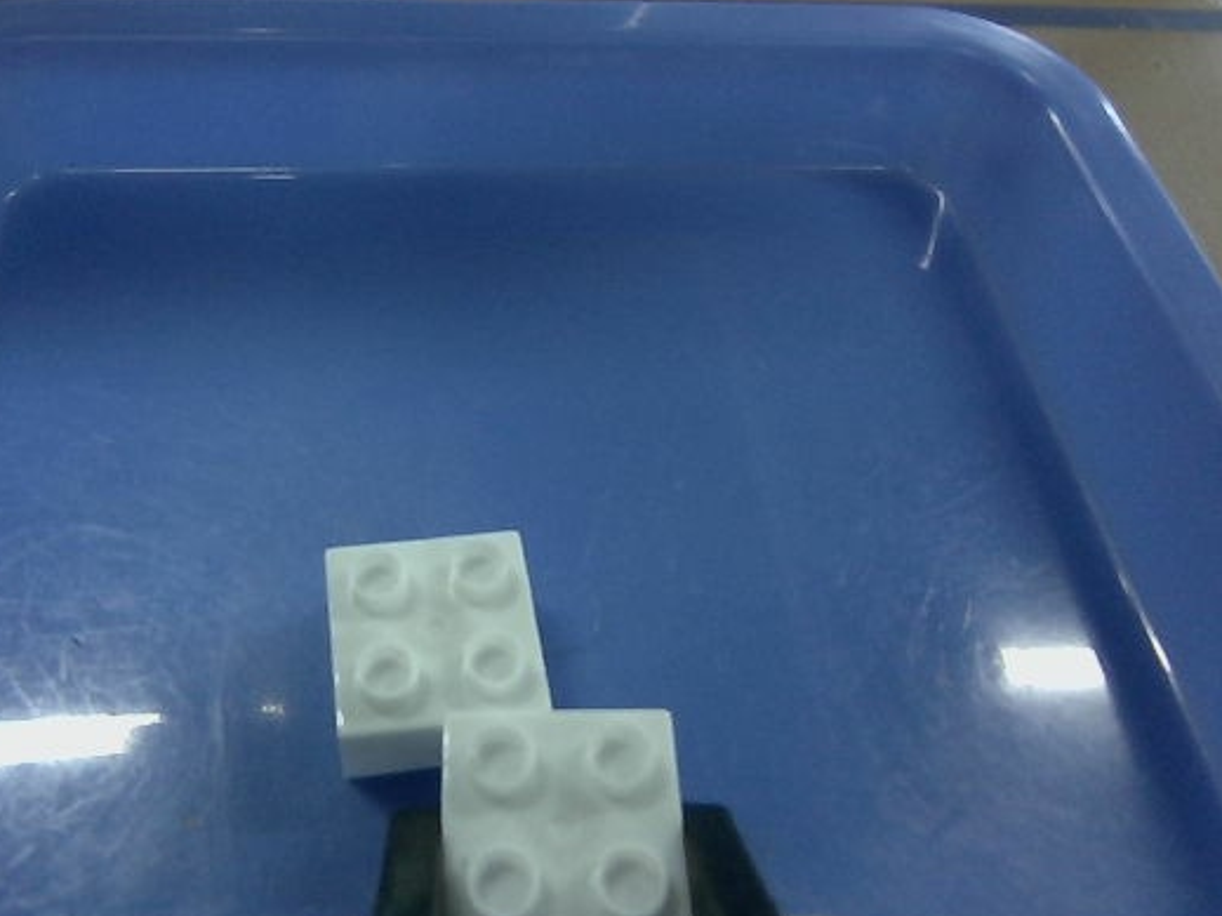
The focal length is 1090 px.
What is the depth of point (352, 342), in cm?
22.4
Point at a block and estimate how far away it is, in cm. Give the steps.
Position in the image: (563, 870)
Endpoints: (443, 845), (680, 839)
Span in pixels = sqrt((680 - 443)^2 + (845 - 839)^2) = 237 px
Actual span: about 3.1 cm
Depth = focal length * actual span / span in pixels = 1090 * 3.1 / 237 = 14.3 cm
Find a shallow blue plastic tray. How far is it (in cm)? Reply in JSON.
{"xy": [815, 316], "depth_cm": 23.7}
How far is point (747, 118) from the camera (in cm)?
25.5
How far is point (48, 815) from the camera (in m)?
0.17
